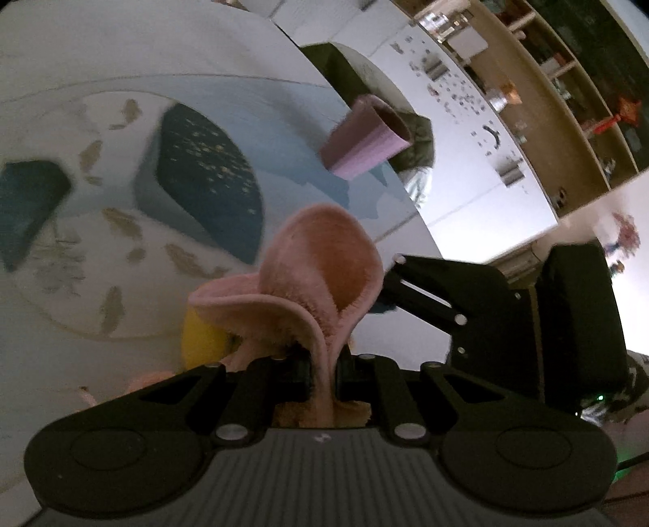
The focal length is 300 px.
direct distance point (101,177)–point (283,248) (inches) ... 7
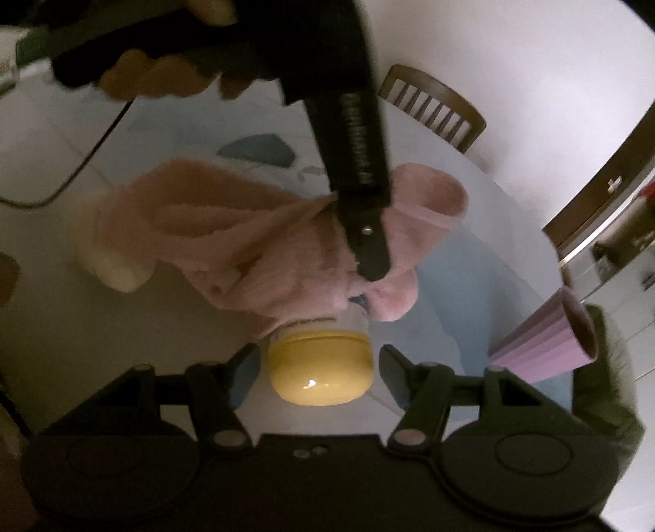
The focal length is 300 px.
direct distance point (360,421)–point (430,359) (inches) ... 4
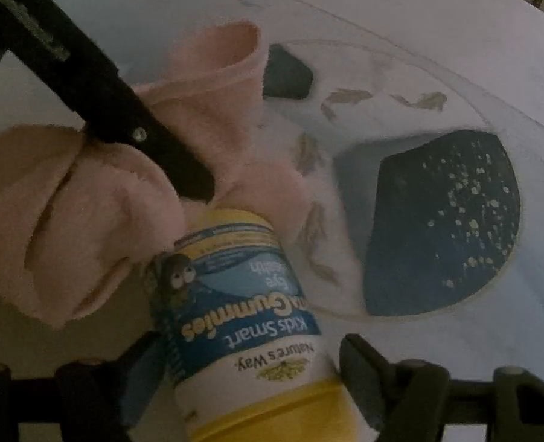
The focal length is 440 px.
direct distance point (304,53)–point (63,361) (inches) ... 11
